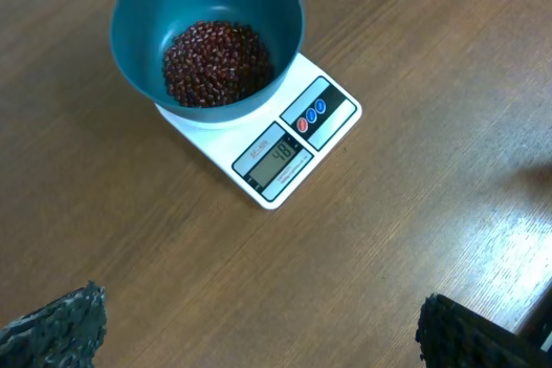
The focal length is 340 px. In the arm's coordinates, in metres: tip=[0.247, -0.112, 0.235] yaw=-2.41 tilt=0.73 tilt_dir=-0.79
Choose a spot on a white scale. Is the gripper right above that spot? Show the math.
White scale: pixel (268, 146)
Going straight down, the gripper lands at: (276, 292)
Offset right in the image ~ -0.008 m
Offset up in the image ~ 0.144 m
Image right, in the arm's axes = (cos(yaw), sin(yaw)) = (cos(-2.41), sin(-2.41)) = (-0.744, -0.668)
Image up, in the arm's axes = (-sin(yaw), cos(yaw)) = (0.668, -0.744)
Move = offset right * image right + offset up * image up = -0.008 * (-0.744, -0.668) + 0.144 * (0.668, -0.744) = (0.102, -0.102) m
Target = tip + move = (0.247, -0.112) + (0.102, -0.102) = (0.349, -0.214) m
Distance to move = sqrt(0.102**2 + (-0.102)**2) = 0.144 m
Lined up (within 0.02 m)? 0.144 >= 0.02, so no
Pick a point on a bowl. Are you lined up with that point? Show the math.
Bowl: pixel (149, 21)
Going straight down, the gripper lands at: (276, 292)
Offset right in the image ~ -0.123 m
Offset up in the image ~ 0.255 m
Image right, in the arm's axes = (cos(yaw), sin(yaw)) = (cos(-2.41), sin(-2.41)) = (-0.744, -0.668)
Image up, in the arm's axes = (-sin(yaw), cos(yaw)) = (0.668, -0.744)
Move = offset right * image right + offset up * image up = -0.123 * (-0.744, -0.668) + 0.255 * (0.668, -0.744) = (0.262, -0.108) m
Target = tip + move = (0.247, -0.112) + (0.262, -0.108) = (0.509, -0.220) m
Distance to move = sqrt(0.262**2 + (-0.108)**2) = 0.283 m
Lined up (within 0.02 m)? 0.283 >= 0.02, so no
